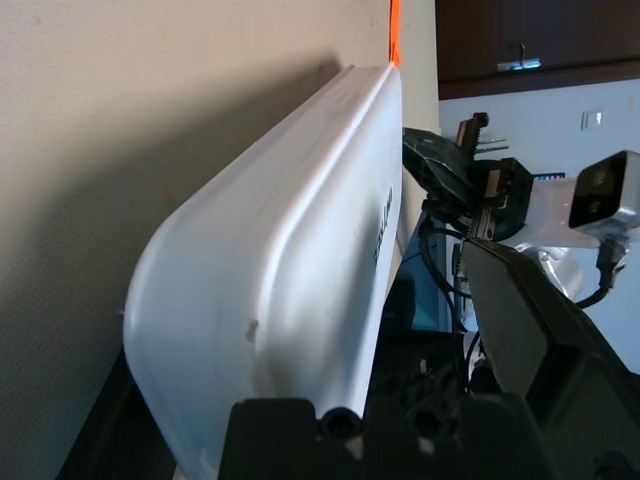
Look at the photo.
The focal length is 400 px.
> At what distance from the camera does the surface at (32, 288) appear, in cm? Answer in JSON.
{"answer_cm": 6.8}
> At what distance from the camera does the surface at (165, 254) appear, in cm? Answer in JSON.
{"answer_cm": 6.6}
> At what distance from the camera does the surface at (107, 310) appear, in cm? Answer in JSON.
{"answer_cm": 8.3}
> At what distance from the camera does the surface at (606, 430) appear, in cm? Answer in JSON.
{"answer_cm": 6.4}
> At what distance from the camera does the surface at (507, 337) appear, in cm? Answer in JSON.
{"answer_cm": 9.1}
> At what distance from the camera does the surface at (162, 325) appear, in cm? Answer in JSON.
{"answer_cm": 6.4}
